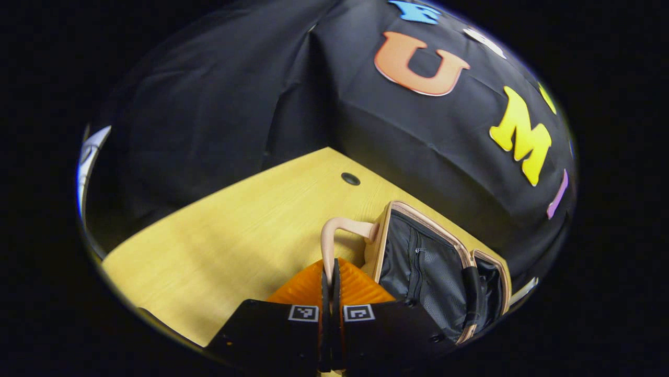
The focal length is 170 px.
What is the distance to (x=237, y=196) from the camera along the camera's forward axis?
0.176 m

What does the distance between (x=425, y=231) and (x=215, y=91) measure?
54.4 centimetres

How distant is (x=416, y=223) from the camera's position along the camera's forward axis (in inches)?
9.00

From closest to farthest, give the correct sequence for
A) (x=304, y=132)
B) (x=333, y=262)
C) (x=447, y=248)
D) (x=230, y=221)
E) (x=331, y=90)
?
(x=333, y=262), (x=230, y=221), (x=447, y=248), (x=331, y=90), (x=304, y=132)

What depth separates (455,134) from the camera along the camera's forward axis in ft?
1.128

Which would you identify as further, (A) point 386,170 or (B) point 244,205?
(A) point 386,170

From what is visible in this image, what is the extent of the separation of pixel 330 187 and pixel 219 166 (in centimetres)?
36.2

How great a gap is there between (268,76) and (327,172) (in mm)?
354

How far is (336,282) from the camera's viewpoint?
3.83 inches

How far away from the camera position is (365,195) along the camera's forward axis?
0.340 m

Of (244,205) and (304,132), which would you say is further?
(304,132)

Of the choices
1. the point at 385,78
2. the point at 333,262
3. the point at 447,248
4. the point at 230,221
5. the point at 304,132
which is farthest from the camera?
the point at 304,132

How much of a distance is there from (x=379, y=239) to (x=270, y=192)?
15.2 cm

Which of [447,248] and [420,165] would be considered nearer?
[447,248]

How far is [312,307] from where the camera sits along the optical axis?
64mm

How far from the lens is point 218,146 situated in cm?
36.5

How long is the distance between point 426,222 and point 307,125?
449mm

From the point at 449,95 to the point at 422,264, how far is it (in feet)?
1.560

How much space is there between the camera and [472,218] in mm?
415

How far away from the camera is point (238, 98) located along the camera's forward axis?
12.25 inches

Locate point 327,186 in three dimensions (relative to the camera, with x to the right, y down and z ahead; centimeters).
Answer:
(-1.1, -0.9, 29.8)

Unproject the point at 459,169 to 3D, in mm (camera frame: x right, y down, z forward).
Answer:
(367, -69, 377)

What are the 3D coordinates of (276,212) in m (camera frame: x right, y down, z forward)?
(-0.069, 0.031, 0.188)
